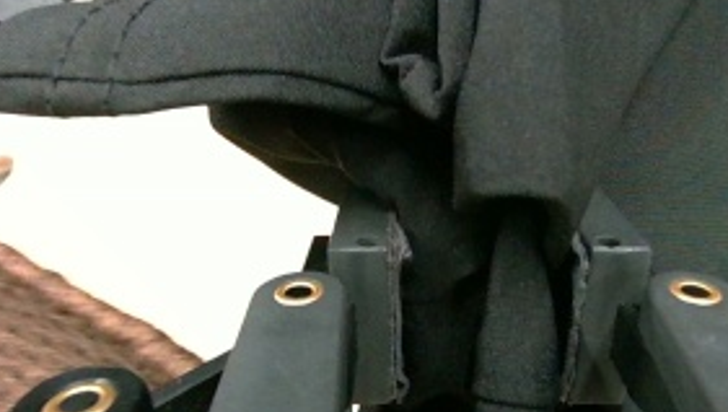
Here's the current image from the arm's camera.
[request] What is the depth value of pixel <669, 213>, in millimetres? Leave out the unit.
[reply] 125
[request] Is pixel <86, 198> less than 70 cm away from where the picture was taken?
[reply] Yes
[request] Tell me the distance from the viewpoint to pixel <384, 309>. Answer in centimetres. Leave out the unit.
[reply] 8.6
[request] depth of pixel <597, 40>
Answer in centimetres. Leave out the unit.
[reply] 8.7
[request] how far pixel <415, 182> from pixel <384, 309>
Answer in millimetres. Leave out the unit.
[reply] 24
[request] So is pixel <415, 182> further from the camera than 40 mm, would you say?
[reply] Yes
